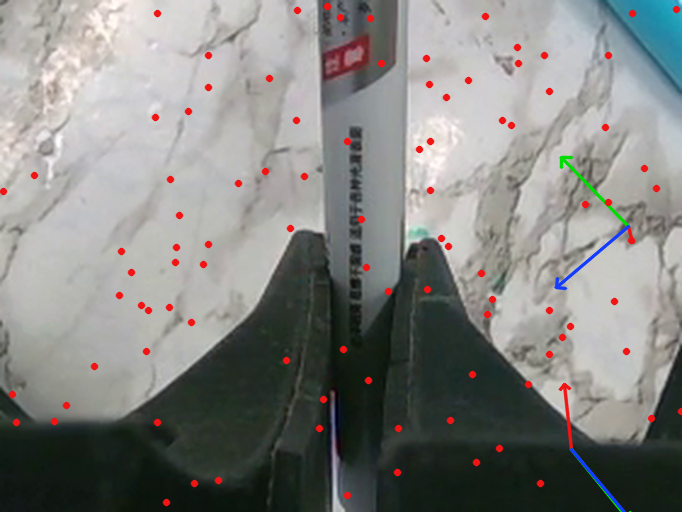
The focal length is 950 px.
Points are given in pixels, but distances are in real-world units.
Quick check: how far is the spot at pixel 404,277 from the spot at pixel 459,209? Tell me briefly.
approx 19.8 centimeters

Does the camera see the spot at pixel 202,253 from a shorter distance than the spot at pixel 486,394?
No

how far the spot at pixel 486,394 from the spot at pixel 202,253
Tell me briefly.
Roughly 20.6 centimeters.

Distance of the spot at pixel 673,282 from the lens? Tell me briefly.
About 34.1 centimeters.

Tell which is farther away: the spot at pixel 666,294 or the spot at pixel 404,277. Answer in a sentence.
The spot at pixel 666,294 is deeper.

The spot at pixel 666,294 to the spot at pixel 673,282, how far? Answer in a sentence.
My estimate is 0.6 centimeters.

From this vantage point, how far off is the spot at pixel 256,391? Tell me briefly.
Estimated at 8.8 centimeters.

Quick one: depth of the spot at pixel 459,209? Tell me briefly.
Around 31.6 centimeters.

